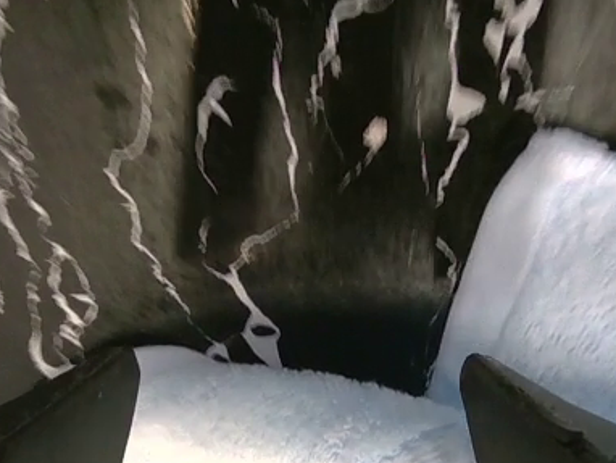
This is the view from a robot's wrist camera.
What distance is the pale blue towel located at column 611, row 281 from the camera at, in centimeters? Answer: Approx. 15.1 centimeters
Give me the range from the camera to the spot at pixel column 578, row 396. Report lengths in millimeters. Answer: Approx. 163 millimeters
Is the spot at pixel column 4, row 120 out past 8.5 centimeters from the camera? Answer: Yep
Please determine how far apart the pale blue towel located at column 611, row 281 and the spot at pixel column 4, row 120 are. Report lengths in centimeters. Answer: Approx. 15.4 centimeters
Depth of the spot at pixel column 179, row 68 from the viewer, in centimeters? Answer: Approx. 14.8 centimeters
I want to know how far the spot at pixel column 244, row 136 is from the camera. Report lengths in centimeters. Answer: Approx. 15.4 centimeters
